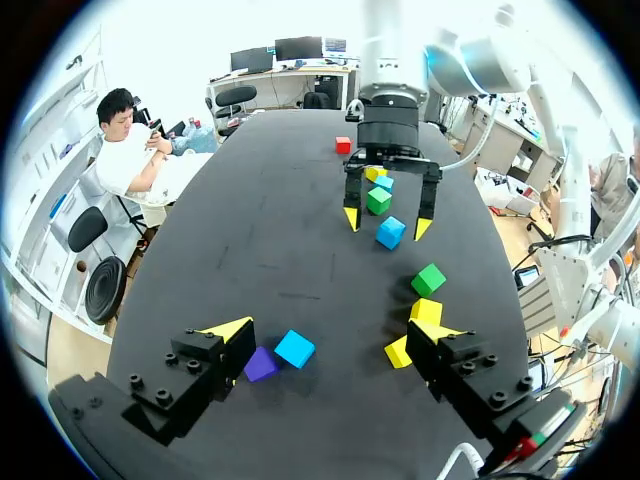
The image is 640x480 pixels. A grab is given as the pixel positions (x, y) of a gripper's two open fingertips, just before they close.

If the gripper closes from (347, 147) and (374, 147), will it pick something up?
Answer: No

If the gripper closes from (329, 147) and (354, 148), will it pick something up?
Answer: Yes

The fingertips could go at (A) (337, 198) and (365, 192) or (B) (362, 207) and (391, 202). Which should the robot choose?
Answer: B

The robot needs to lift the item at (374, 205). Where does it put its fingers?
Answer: [[357, 203], [395, 203]]

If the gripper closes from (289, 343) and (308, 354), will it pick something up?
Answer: No

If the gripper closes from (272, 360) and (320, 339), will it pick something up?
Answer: No

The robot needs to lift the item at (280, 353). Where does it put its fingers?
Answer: [[278, 337], [317, 364]]

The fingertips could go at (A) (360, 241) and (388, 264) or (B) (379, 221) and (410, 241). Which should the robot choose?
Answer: B

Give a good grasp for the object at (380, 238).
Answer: [[375, 226], [403, 246]]

